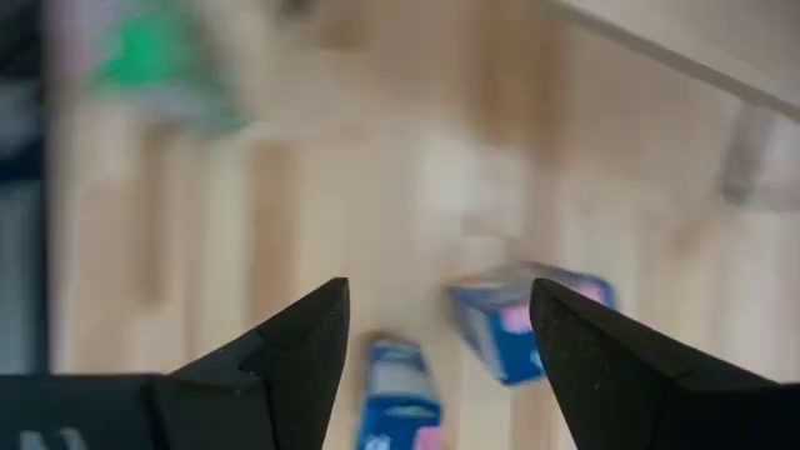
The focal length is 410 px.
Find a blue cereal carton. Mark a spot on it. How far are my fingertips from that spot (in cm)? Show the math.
Where the fingertips would meet: at (441, 296), depth ≈ 10.9 cm
Blue cereal carton: at (401, 416), depth ≈ 21.1 cm
Ahead = object depth − fingertip depth = 21.1 − 10.9 = 10.2 cm
Right of the fingertips ≈ -1.1 cm
Down from the fingertips ≈ 8.1 cm
Straight-line distance = √(ahead² + right² + down²) = √(10.2² + (-1.1)² + 8.1²) = 13.1 cm
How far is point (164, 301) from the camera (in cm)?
31.3
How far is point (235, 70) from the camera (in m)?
0.319
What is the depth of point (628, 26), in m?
0.192
